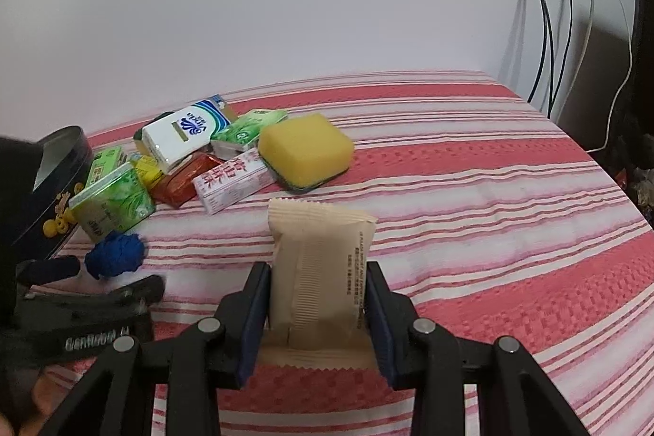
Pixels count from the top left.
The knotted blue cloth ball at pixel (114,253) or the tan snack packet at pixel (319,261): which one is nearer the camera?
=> tan snack packet
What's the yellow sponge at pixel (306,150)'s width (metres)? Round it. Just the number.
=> 0.07
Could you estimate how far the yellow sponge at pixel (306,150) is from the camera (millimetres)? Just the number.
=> 231
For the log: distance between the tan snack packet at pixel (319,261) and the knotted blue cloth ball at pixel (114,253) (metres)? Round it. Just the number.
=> 0.18
